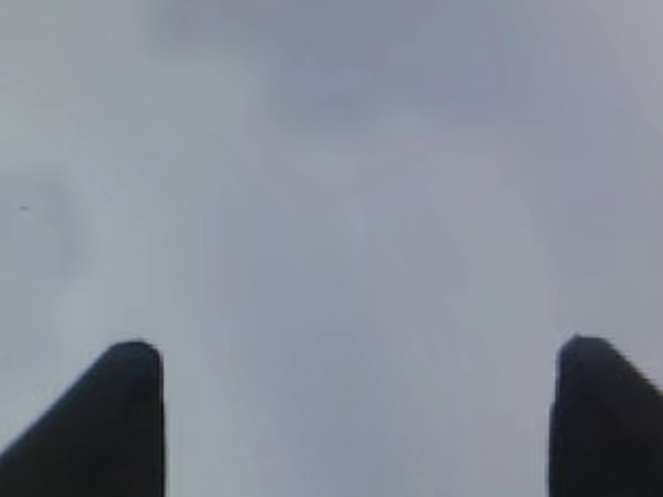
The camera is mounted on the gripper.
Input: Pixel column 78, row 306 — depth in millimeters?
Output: 231
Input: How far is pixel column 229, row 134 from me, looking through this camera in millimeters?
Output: 234
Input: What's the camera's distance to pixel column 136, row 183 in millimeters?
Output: 232
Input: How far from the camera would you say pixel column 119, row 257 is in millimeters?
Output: 232
